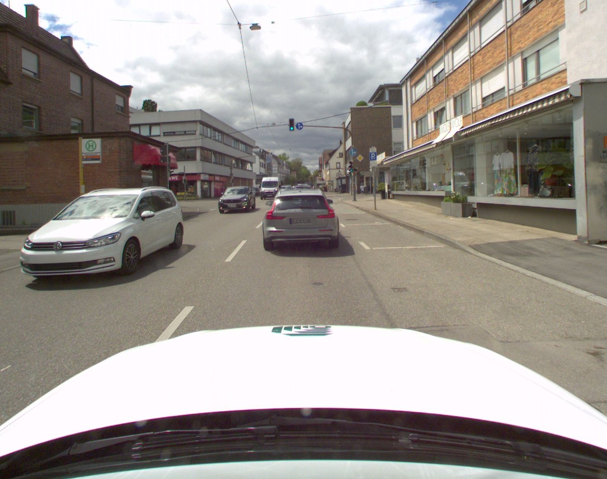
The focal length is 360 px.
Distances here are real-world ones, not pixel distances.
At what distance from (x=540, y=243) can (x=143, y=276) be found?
8182mm

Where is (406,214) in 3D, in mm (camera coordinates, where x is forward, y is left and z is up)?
(15525, -4345, 1072)

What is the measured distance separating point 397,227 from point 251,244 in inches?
217

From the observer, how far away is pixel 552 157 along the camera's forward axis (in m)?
10.5

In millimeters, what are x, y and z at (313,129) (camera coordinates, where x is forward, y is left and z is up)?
(27939, -769, 8608)

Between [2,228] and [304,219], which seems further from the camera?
[2,228]

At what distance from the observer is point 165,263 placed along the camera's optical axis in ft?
25.5

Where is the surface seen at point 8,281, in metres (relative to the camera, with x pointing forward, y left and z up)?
(6.68, 5.38, -0.73)

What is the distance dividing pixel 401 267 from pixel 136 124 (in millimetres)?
52606

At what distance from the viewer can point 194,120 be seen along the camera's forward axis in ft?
158

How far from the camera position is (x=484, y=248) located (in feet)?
26.6

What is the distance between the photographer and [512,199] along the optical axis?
34.6 feet

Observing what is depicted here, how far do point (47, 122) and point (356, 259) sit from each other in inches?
845

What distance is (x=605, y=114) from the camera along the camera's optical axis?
7.48 meters

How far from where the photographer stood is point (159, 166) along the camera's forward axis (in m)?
20.3

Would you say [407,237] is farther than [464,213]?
No

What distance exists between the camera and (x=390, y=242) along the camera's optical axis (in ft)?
31.9

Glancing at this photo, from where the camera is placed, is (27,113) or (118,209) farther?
(27,113)

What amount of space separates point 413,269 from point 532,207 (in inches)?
229

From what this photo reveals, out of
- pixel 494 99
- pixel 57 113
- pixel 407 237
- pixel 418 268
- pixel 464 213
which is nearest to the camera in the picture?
pixel 418 268

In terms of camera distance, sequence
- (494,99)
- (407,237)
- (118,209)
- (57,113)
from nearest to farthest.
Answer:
(118,209), (407,237), (494,99), (57,113)

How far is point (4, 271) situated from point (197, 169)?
4359 centimetres

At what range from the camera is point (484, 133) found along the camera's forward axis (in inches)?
479
